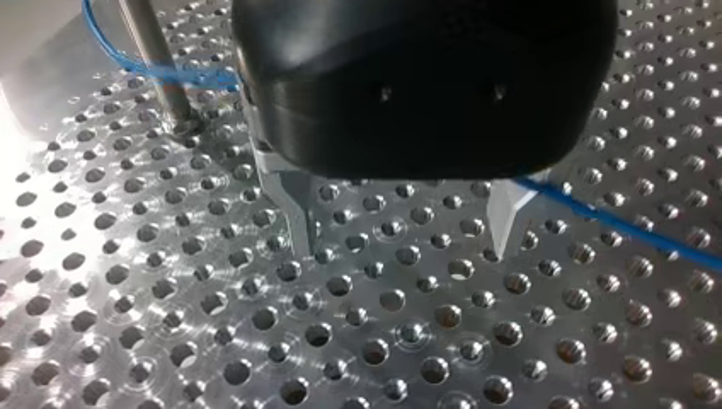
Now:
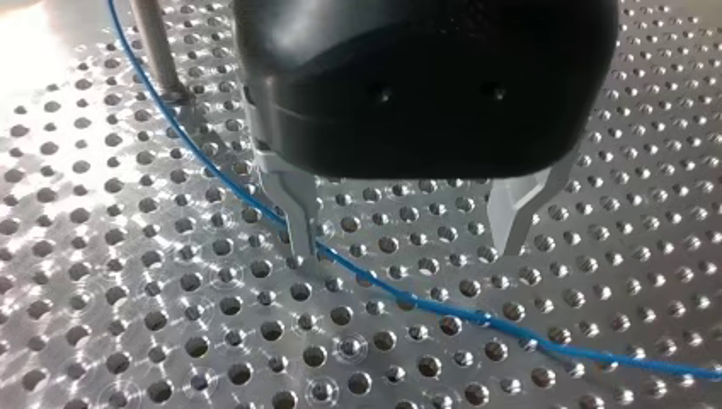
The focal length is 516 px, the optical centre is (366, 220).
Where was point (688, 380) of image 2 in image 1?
out of view
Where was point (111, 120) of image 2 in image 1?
[125, 165]
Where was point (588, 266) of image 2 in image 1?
[699, 201]
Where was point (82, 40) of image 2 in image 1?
[73, 91]
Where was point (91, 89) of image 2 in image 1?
[95, 138]
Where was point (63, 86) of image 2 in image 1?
[64, 141]
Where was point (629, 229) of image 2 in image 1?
out of view
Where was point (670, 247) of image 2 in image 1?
out of view
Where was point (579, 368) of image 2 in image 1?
out of view
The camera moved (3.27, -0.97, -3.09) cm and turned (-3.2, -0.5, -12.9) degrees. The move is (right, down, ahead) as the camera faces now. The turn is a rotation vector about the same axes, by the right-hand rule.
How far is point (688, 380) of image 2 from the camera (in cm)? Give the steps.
Match in image 1: out of view, so can't triangulate
Depth ≈ 20.8 cm
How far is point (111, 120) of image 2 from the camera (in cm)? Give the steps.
Match in image 1: (125, 165)
Lens distortion: small
With the camera's turn undone = (125, 165) rotated by (3.2, 0.5, 12.9) degrees = (150, 84)
Disparity in x = 150 - 111 = 39 px
Pixels from centre = 150 - 366 = -216 px
Depth = (focal length · move right - pixels from centre · move ahead) / disparity = (516 · 3.27 - (-216) · (-3.09)) / 39 = (1687.32 - 667.44) / 39 = 1019.88 / 39 = 26.2 cm
